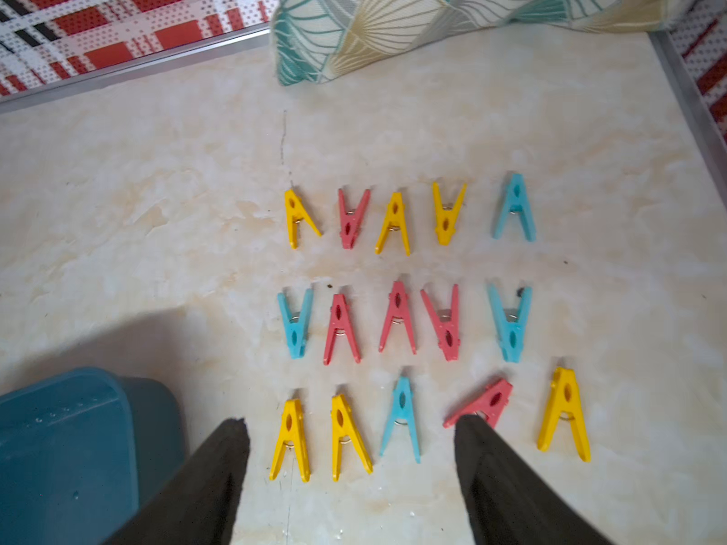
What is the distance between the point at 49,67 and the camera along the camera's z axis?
0.409 meters

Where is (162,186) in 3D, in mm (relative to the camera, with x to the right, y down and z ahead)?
(-229, -91, 334)

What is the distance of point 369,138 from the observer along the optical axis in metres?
0.313

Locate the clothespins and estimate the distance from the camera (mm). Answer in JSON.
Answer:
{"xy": [397, 309], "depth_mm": 254}

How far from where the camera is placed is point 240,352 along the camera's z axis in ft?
0.897

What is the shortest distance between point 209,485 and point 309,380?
19.3 centimetres

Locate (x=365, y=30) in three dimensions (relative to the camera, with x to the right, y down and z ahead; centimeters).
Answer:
(0.1, -19.6, 26.3)

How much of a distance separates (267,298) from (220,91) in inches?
9.98

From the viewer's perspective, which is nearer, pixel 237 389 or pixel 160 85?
pixel 237 389

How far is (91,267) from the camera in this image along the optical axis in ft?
1.046

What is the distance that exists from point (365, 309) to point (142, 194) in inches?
11.31

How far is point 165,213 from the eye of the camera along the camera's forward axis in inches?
12.76

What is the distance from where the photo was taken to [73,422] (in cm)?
27.4

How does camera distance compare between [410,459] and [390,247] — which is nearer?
[410,459]

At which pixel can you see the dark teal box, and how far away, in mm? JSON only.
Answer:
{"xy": [26, 453], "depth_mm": 272}

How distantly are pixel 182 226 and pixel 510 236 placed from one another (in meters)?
0.324

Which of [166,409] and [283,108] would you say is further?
[283,108]

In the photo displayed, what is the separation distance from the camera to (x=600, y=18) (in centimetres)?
28.7

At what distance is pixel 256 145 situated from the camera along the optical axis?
0.330 m
